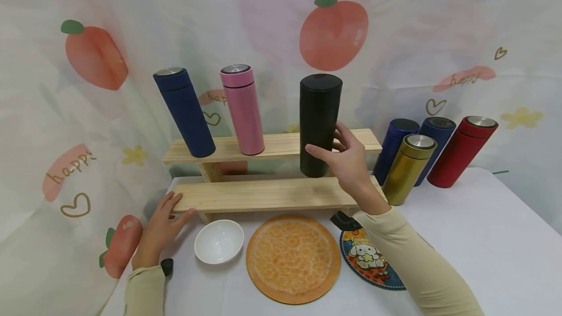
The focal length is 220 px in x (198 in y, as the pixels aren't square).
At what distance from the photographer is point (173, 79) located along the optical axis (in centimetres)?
42.1

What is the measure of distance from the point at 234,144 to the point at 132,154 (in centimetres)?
27.7

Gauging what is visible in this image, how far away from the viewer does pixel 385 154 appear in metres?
0.579

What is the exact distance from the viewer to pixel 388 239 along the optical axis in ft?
1.117

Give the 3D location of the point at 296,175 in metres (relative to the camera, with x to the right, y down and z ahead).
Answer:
(0.051, 0.066, 0.729)

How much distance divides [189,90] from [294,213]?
42.6 cm

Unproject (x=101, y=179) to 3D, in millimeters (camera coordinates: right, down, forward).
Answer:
(-395, 52, 460)

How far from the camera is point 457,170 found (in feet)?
1.922

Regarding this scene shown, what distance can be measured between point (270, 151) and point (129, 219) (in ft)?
1.329

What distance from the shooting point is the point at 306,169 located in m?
0.470

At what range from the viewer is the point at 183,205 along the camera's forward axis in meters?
0.550

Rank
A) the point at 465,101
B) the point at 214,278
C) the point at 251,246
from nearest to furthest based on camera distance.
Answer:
the point at 214,278 → the point at 251,246 → the point at 465,101

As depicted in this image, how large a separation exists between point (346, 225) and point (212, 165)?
42.1 centimetres

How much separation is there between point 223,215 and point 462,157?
639mm

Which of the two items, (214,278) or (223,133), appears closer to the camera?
(214,278)

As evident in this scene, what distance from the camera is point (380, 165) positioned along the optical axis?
60.6 cm

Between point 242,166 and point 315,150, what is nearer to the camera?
point 315,150

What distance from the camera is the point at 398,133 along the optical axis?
535 millimetres

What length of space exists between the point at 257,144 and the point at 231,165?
22.8 cm

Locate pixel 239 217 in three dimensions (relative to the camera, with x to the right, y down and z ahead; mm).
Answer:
(-115, 183, 594)

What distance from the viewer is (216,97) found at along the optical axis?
55.0 centimetres

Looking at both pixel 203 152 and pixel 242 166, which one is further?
pixel 242 166

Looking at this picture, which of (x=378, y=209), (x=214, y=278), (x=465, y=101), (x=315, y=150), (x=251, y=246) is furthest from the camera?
(x=465, y=101)
